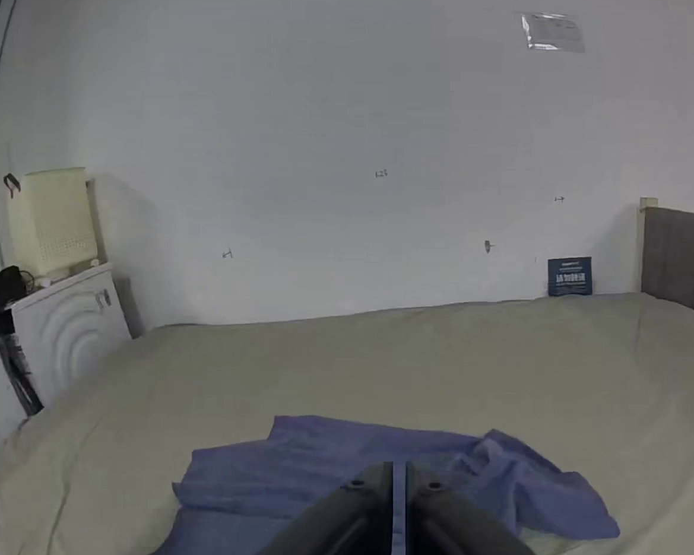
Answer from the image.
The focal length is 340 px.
the surface at (692, 272) depth value (cm): 59.4
the surface at (505, 201) depth value (cm): 104.3
the surface at (292, 217) depth value (cm): 121.6
the surface at (322, 210) depth value (cm): 118.6
the surface at (347, 229) depth value (cm): 118.4
